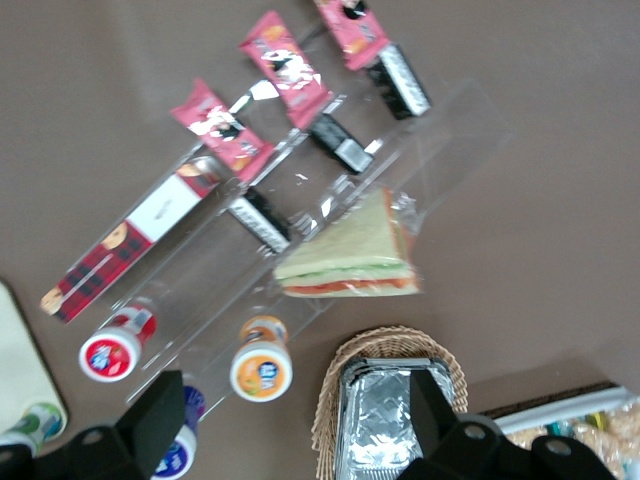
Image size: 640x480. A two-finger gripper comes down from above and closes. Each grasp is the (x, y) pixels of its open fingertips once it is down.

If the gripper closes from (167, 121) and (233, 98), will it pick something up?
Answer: Yes

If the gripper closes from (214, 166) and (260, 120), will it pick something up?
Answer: No

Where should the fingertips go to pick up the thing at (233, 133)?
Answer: [[193, 137], [230, 101]]

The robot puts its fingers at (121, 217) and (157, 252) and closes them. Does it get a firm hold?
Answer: Yes

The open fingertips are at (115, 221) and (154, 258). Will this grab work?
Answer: Yes

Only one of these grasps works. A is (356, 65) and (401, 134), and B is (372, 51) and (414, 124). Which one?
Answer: B

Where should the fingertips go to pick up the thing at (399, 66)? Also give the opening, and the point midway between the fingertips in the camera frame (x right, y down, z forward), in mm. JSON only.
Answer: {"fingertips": [[369, 55], [419, 120]], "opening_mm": 90, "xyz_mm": [78, -168, 425]}

